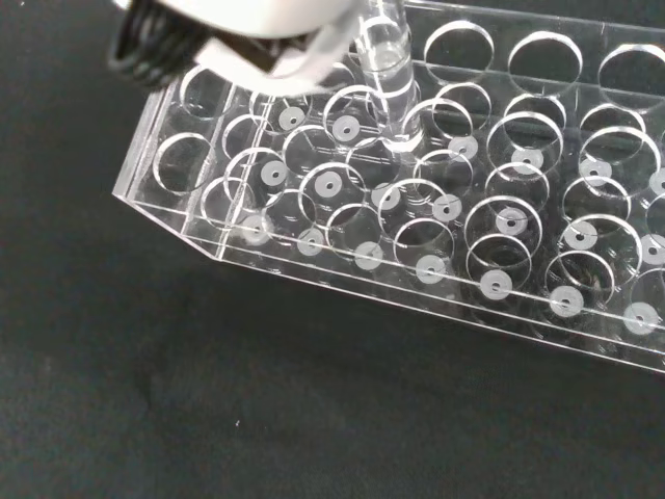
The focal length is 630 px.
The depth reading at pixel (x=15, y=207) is 0.285m.
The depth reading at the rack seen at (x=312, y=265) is 0.247m.
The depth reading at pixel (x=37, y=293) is 0.270m.
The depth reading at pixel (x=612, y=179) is 0.229m.
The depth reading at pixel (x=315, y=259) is 0.247m.
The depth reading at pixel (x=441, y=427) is 0.222m.
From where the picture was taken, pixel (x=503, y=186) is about 0.237m away.
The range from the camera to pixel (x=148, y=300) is 0.259m.
